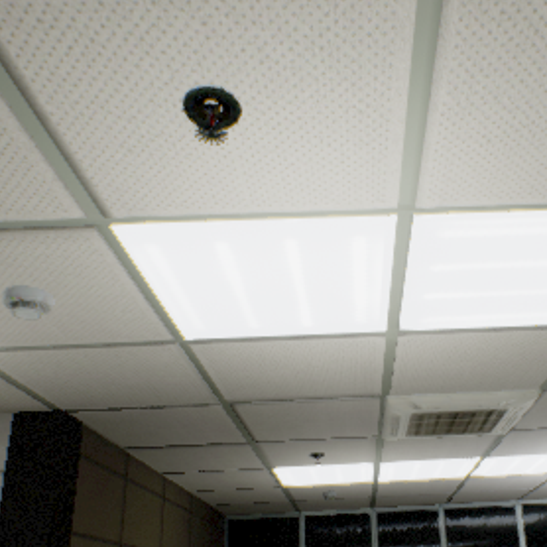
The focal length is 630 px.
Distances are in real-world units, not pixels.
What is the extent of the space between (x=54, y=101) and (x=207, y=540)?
6.65 m

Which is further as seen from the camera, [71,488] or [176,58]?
[71,488]

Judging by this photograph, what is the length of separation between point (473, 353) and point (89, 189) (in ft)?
6.70

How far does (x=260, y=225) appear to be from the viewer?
86.6 inches

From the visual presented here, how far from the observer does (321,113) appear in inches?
68.2

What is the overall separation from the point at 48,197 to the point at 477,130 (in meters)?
1.30

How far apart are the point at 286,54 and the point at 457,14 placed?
1.31ft

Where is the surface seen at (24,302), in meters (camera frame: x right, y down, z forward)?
(-0.92, 0.14, 2.62)

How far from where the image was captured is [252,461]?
5.41 m

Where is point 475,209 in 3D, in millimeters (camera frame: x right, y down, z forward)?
(686, -208, 2089)

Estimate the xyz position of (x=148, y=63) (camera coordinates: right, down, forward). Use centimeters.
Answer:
(-27, -47, 163)

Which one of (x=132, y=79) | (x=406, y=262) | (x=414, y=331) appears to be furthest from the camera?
(x=414, y=331)

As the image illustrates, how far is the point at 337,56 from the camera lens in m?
1.57

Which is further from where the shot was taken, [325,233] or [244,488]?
[244,488]

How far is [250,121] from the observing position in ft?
5.81

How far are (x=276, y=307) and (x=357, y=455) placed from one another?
299cm

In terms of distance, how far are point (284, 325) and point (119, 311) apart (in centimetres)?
70

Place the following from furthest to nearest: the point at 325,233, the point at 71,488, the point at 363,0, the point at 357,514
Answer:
the point at 357,514
the point at 71,488
the point at 325,233
the point at 363,0

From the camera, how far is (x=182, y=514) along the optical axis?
640 cm

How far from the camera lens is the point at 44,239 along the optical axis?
7.61 feet

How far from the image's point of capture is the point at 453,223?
2.14 metres

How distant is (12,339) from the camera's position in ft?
10.1

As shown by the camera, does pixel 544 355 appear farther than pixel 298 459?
No
